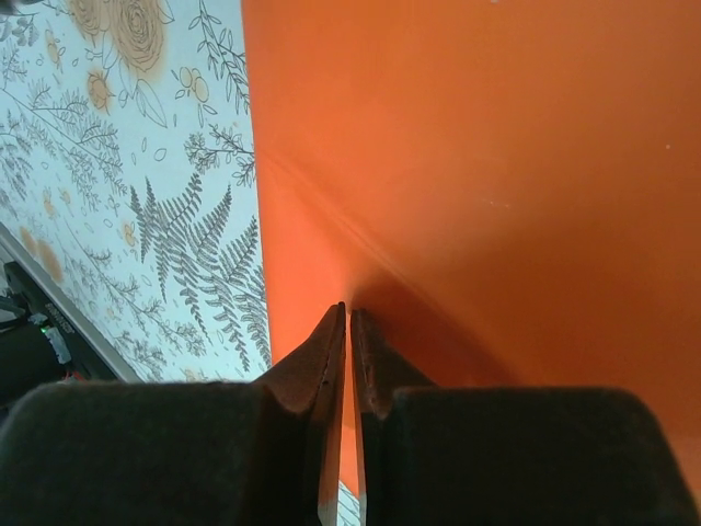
spatial distance point [486, 118] to the paper at pixel [493, 163] (millimetres) = 12
deeper object, point [486, 118] vs point [87, 149] = point [87, 149]
farther from viewpoint point [567, 106] vs point [436, 140] = point [436, 140]
